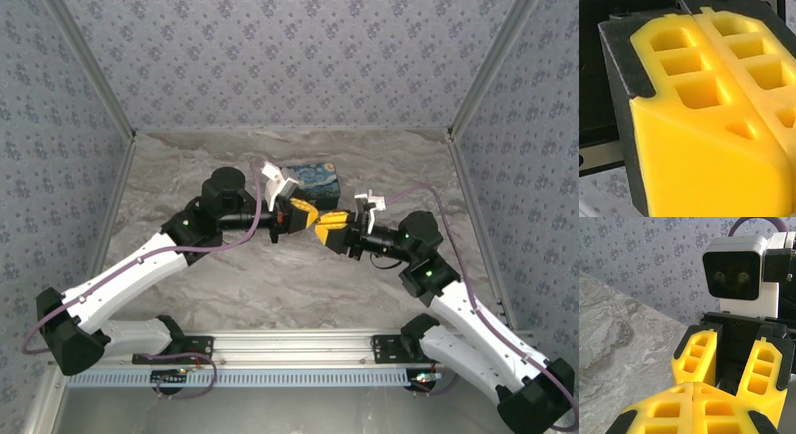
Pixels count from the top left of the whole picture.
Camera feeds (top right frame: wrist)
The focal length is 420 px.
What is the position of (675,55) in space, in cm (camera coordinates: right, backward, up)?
(-0.3, -10.7, 1.3)

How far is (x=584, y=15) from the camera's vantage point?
135 mm

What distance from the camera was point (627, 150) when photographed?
0.12 m

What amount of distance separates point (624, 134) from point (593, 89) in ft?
0.12

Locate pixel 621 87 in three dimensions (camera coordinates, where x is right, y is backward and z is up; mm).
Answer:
(-15, -103, 5)

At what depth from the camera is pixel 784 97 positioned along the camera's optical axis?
3.76 inches

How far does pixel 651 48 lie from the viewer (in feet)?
0.36

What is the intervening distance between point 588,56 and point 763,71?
0.203ft

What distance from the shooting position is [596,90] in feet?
0.48

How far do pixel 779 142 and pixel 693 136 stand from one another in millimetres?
18

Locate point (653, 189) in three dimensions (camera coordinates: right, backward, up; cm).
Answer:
(-0.8, -10.0, -1.9)

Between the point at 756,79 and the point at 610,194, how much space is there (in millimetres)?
725

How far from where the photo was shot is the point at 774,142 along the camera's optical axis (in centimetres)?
8.5

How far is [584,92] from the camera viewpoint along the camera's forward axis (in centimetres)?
14.5

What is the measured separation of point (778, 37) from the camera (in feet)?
0.38

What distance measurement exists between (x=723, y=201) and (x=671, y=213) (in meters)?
0.01

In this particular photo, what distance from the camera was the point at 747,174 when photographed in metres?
0.09
